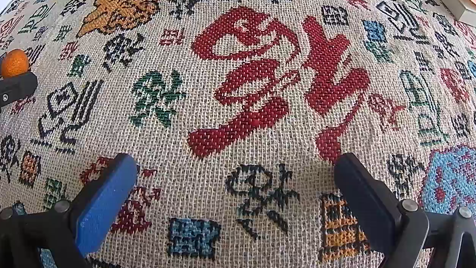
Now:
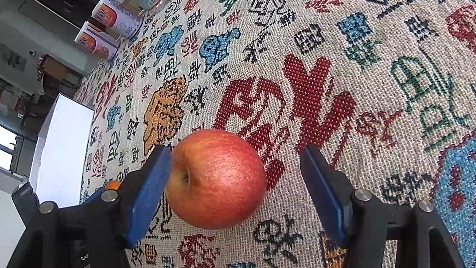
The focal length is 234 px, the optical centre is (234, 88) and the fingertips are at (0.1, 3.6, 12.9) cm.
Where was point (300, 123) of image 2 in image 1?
[313, 74]
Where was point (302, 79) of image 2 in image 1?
[321, 40]
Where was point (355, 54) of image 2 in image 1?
[372, 49]
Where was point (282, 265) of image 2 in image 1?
[265, 232]
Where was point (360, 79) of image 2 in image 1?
[376, 66]
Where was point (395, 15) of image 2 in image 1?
[407, 43]
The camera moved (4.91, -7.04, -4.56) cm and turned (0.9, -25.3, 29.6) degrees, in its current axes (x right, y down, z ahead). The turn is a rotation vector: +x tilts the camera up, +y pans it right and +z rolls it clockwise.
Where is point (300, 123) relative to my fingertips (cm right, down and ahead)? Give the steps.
In image 1: (313, 74)
Lens distortion: small
With the camera's turn undone = (313, 74) rotated by (-0.9, 25.3, -29.6) degrees = (429, -5)
Disparity in x = 429 - 300 = 129 px
Pixels from centre = 429 - 234 = 195 px
Depth = (focal length * move right - pixels from centre * move ahead) / disparity = (234 * 4.91 - 195 * (-4.56)) / 129 = (1148.94 - (-889.2)) / 129 = 2038.14 / 129 = 15.8 cm
Right of the camera ~ 4.6 cm
Down from the camera ~ 2.5 cm
Offset = (right, down, depth) - fingertips = (4.6, 2.5, 15.8) - (0.1, 3.6, 12.9) = (4.5, -1.1, 2.9) cm
Between the fingers? no
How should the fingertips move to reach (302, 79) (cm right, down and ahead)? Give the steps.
In image 1: (321, 40)
Lens distortion: small
With the camera's turn undone = (321, 40) rotated by (-0.9, 25.3, -29.6) degrees = (415, -48)
Disparity in y = -48 - 79 = -127 px
Pixels from centre = -48 - 88 = -136 px
Depth = (focal length * move down - pixels from centre * move ahead) / disparity = (234 * (-7.04) - (-136) * (-4.56)) / (-127) = (-1647.36 - 620.16) / (-127) = -2267.52 / (-127) = 17.9 cm
Right of the camera ~ 5.4 cm
Down from the camera ~ -0.7 cm
Offset = (right, down, depth) - fingertips = (5.4, -0.7, 17.9) - (0.1, 3.6, 12.9) = (5.3, -4.3, 5.0) cm
Between the fingers? no
